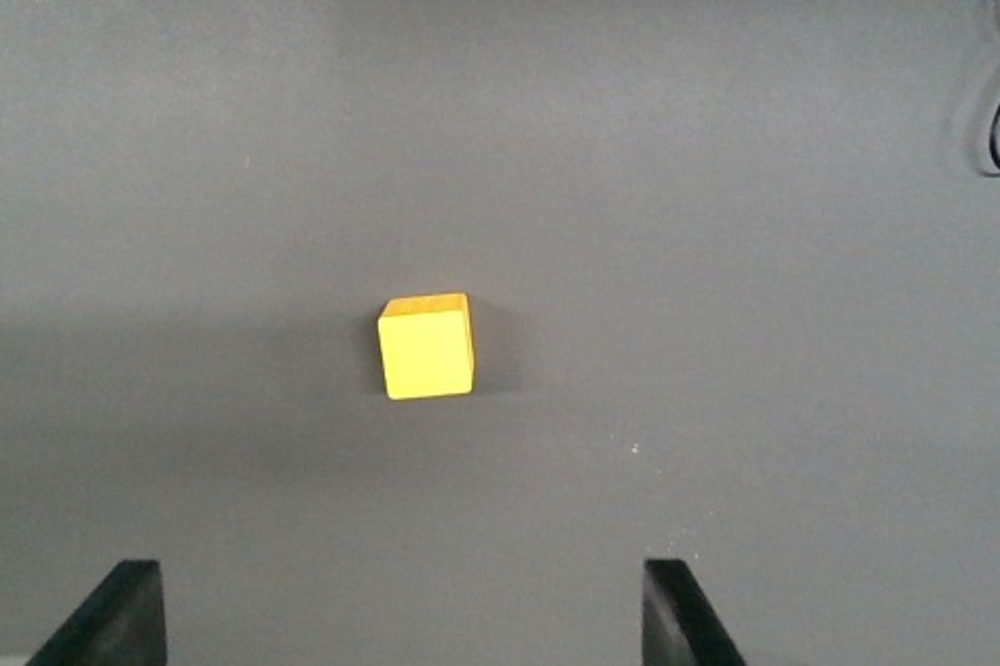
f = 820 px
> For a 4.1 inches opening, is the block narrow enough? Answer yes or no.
Yes.
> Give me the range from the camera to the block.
The camera is 18.8 inches from the block.
